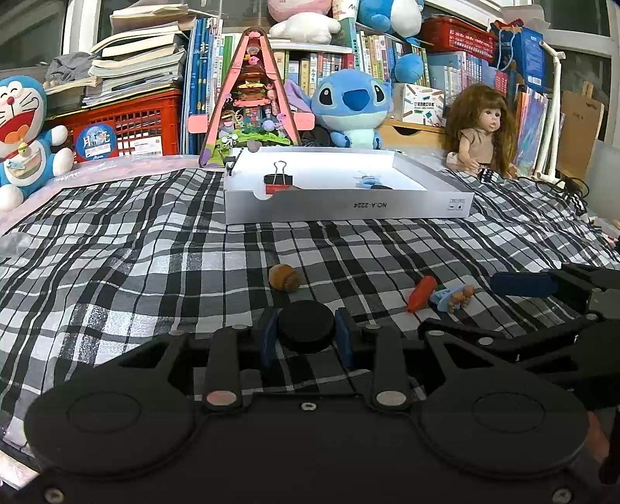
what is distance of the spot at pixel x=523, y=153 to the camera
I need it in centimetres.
About 65.5 centimetres from the camera.
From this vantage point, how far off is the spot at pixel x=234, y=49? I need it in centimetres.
The depth is 47.4 centimetres.
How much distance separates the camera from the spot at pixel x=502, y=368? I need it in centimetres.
It's about 6.0 centimetres away.
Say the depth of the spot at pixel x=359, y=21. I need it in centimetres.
That's 56.1 centimetres.
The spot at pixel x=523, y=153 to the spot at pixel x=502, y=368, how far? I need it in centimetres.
Approximately 89.1 centimetres.
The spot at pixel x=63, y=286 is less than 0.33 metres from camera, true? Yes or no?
yes
